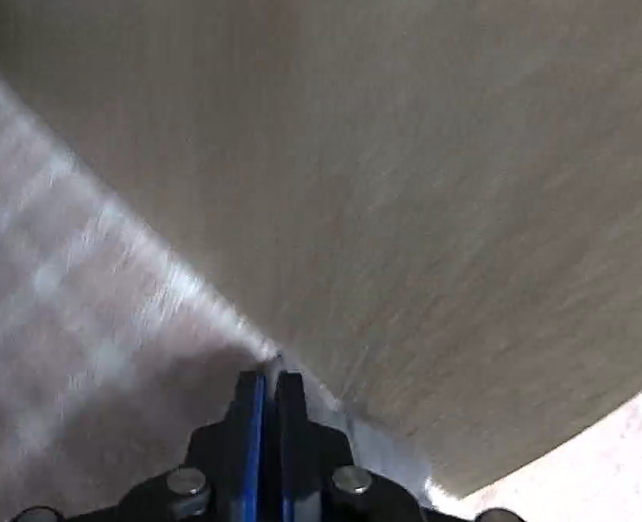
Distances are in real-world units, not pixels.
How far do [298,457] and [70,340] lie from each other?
4.52 inches

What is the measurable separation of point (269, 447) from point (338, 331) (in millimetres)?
37

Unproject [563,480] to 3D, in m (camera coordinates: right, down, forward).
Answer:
(0.093, 0.081, 0.152)

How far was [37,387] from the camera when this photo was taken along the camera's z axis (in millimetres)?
156

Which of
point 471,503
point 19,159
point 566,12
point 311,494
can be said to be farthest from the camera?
point 19,159

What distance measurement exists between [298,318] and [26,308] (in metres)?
0.118

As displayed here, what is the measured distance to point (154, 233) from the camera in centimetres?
17.8

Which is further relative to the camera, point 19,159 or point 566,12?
point 19,159

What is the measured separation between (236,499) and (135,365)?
9.5cm

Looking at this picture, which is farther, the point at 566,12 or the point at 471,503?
the point at 471,503

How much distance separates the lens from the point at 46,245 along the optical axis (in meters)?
0.186

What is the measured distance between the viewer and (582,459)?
15.5 cm

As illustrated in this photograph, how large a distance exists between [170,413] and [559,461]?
0.142 meters

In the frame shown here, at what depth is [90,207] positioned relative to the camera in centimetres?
19.1

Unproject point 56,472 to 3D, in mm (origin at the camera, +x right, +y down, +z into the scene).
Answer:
(-92, 76, 141)

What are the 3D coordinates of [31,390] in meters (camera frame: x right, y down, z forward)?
(-0.110, 0.050, 0.156)

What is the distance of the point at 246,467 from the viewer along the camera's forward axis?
8.5 centimetres

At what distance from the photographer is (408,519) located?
0.234 ft

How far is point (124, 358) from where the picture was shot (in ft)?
0.521

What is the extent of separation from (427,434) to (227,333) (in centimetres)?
7.4

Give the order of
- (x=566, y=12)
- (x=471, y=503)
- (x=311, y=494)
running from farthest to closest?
(x=471, y=503)
(x=311, y=494)
(x=566, y=12)

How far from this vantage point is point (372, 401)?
0.133m
